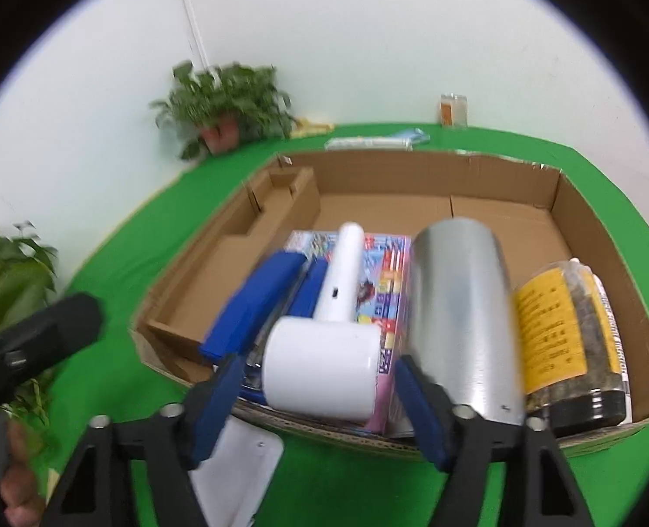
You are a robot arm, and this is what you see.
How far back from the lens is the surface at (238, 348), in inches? ~5.3 in
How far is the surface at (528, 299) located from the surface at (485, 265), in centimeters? ~4.2 cm
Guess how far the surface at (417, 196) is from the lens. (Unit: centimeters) ~36.4 cm
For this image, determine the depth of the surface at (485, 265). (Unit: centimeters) ~14.4 cm
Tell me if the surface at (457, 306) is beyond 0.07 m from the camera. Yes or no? yes
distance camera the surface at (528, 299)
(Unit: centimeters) ~13.7 cm
